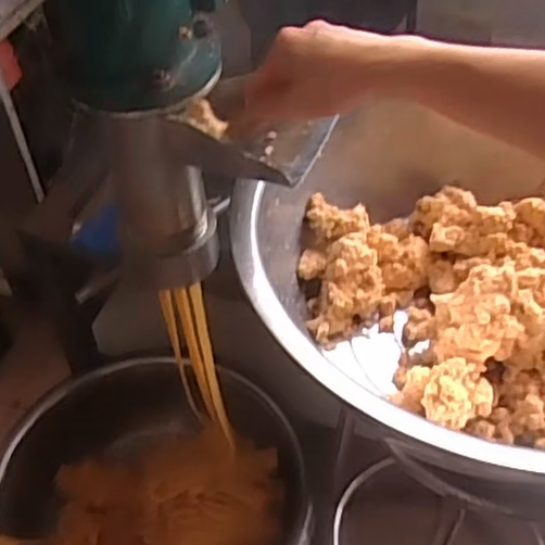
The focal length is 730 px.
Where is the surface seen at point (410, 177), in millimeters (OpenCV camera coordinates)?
(155, -106, 844)

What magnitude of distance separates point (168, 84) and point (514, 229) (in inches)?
13.88

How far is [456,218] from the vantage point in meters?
0.739

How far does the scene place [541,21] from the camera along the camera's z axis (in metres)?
1.153

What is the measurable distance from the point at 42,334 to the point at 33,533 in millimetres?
463

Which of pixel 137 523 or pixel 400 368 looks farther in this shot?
pixel 137 523

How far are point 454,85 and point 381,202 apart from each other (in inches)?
17.08

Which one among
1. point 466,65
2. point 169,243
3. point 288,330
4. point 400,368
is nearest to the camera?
point 466,65

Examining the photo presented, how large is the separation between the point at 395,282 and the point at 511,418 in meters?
0.171

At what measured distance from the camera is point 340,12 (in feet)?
3.449

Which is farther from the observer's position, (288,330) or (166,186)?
(166,186)

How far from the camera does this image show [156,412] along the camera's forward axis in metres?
1.411

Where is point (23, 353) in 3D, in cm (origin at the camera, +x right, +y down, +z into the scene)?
(-55.5, 18.0, 158.7)

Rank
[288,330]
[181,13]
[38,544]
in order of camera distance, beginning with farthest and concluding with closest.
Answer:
1. [38,544]
2. [181,13]
3. [288,330]

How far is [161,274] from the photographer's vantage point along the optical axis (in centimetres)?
78.9

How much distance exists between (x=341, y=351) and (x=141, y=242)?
23.5cm

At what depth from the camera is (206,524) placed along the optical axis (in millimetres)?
1185

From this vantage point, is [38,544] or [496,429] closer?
[496,429]

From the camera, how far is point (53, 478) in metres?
1.306

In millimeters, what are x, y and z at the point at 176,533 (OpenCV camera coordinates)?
(-160, 435, 1185)

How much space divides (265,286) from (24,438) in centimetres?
91.1

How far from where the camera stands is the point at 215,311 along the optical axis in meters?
1.237

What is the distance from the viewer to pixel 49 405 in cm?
133.8
